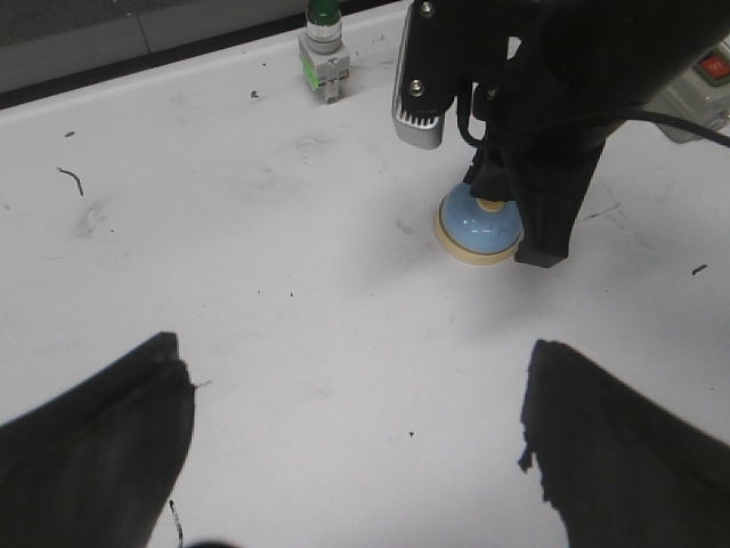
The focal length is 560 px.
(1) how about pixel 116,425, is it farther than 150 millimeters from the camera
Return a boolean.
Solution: false
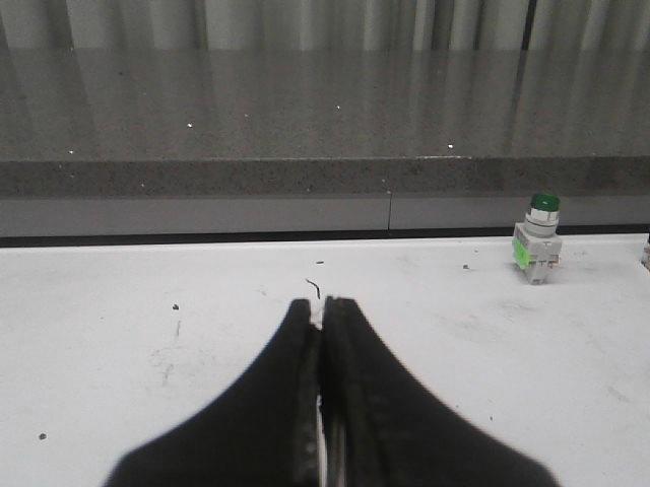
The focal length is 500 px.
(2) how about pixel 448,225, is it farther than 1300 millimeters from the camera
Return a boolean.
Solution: false
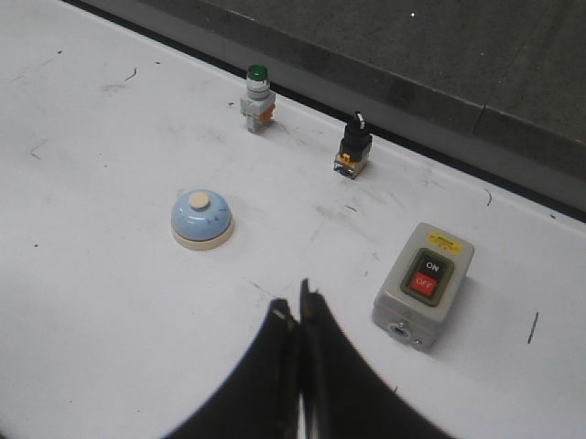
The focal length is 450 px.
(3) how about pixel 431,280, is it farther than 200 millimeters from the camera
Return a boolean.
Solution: true
